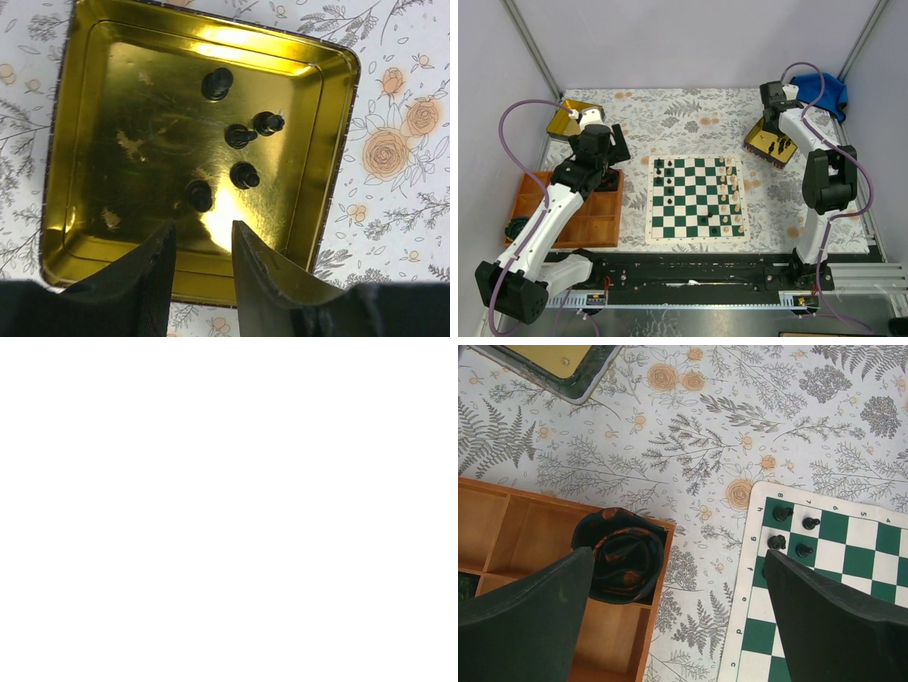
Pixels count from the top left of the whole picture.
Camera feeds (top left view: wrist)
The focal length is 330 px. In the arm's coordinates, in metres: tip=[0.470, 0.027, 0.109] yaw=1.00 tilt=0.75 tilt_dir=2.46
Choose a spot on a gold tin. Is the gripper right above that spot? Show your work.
Gold tin: at (109, 115)
Going straight down, the gripper lands at: (192, 195)
Offset right in the image ≈ -0.058 m
Offset up in the image ≈ 0.058 m
Image right, in the arm's axes = (cos(yaw), sin(yaw)) = (cos(1.00), sin(1.00)) = (0.540, 0.841)
Image up, in the arm's axes = (-sin(yaw), cos(yaw)) = (-0.841, 0.540)
Move = offset right × image right + offset up × image up = -0.058 × (0.540, 0.841) + 0.058 × (-0.841, 0.540) = (-0.080, -0.017) m
Target = tip + move = (0.470, 0.027) + (-0.080, -0.017) = (0.390, 0.010) m
Length of the move = √((-0.080)² + (-0.017)²) = 0.082 m
Lined up (within 0.02 m)? 0.082 ≥ 0.02, so no
